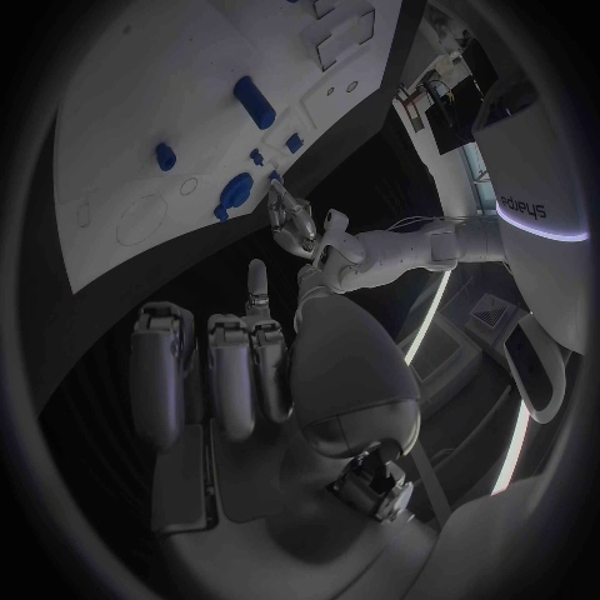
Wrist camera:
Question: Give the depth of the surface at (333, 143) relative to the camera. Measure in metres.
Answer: Around 0.380 metres

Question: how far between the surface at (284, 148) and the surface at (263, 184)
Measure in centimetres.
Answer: Around 9.9 centimetres

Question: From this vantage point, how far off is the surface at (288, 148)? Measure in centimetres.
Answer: Around 23.9 centimetres

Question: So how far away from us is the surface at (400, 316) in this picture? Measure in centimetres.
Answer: Around 117.2 centimetres

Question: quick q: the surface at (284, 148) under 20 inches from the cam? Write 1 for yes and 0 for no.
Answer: 1

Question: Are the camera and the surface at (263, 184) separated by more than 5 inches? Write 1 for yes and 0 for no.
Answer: 1

